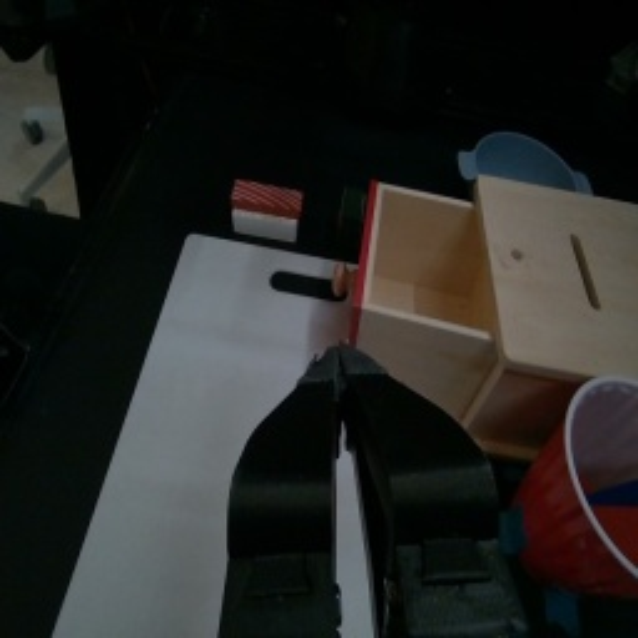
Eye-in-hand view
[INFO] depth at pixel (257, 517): 7.1 cm.
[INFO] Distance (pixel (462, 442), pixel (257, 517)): 4.3 cm.
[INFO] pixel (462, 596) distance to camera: 6.6 cm.
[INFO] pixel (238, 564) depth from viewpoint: 7.1 cm.
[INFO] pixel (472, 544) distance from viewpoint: 7.2 cm.
